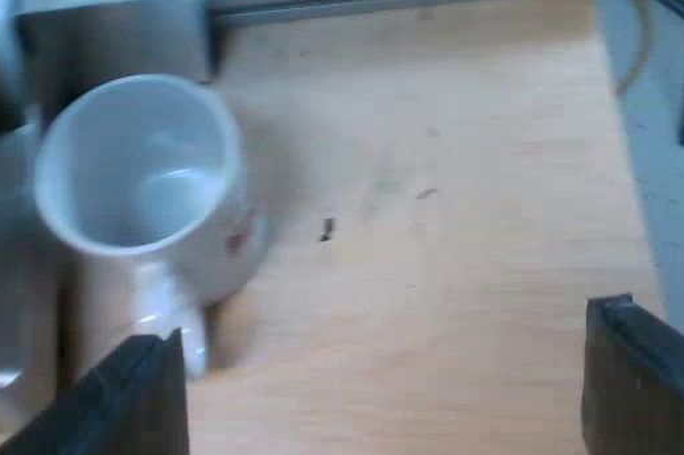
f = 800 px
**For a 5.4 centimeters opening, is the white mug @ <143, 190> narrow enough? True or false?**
False.

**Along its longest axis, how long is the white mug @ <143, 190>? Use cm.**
About 11.9 centimeters.

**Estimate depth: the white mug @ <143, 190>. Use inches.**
About 16.0 inches.

